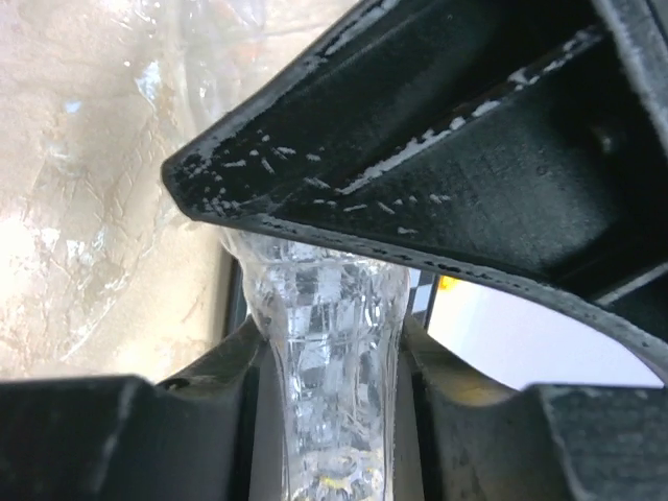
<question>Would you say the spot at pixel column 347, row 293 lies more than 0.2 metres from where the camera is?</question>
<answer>no</answer>
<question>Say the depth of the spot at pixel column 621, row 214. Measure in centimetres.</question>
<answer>Estimated at 7.8 centimetres.</answer>
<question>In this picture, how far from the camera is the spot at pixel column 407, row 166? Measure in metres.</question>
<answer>That's 0.085 metres.</answer>
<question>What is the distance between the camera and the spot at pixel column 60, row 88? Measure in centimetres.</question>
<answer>22.7 centimetres.</answer>
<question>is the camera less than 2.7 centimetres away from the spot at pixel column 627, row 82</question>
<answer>no</answer>
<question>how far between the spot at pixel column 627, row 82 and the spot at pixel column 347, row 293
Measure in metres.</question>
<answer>It comes to 0.079 metres.</answer>
